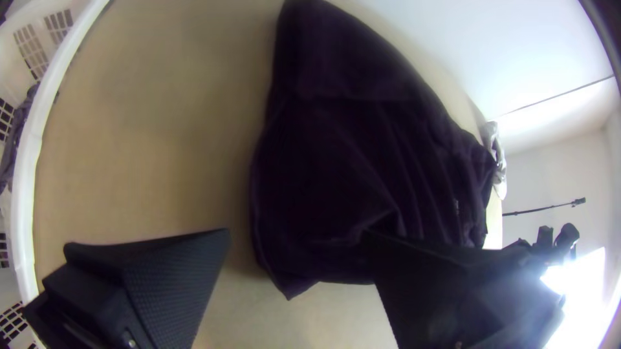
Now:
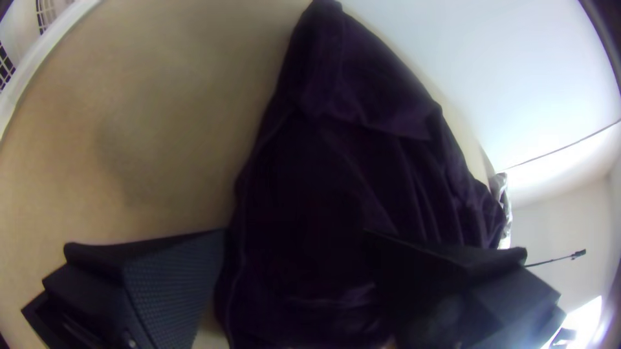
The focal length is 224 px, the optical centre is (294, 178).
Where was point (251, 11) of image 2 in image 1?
[237, 9]
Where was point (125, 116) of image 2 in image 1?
[155, 122]
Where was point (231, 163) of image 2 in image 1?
[249, 144]
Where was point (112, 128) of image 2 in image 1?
[147, 135]
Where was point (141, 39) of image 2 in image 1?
[148, 54]
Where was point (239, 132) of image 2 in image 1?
[250, 119]
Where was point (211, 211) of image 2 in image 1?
[241, 183]
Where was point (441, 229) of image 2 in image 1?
[429, 176]
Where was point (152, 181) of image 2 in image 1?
[191, 169]
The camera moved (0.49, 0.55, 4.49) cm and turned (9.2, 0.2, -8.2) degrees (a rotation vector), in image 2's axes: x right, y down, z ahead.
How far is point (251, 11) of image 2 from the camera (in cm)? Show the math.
In image 1: (237, 9)
Lens distortion: too large to triangulate
Depth ≈ 18.9 cm
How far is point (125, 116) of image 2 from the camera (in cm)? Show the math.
In image 1: (155, 122)
Lens distortion: too large to triangulate
Depth ≈ 11.2 cm
